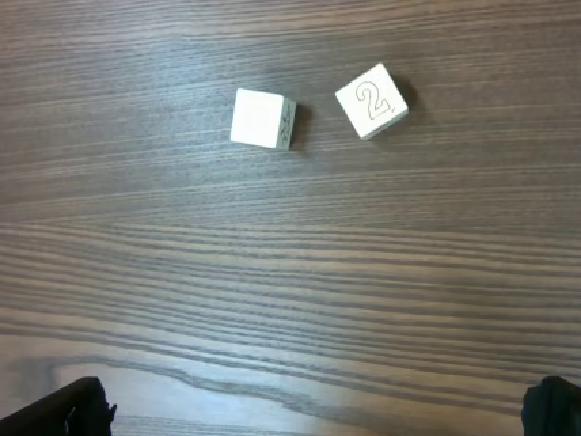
how far till the fingertips are even with the plain cube seen at <369, 97>
Answer in a sentence.
Ignoring sideways offset, the plain cube seen at <369, 97> is ahead of the fingertips along the tool axis by 181 millimeters.
Which way, and how far, should the hand shift sideways to be centered on the plain cube seen at <369, 97>? Answer in a sentence.
The lateral shift required before the jaws line up with the plain cube seen at <369, 97> is 25 millimeters to the right.
Which vertical way does the arm shift, in its camera's picture, to aim straight at the plain cube seen at <369, 97>? Answer in a sentence.
In the wrist camera image, pointing straight at the plain cube seen at <369, 97> requires the gripper to move up.
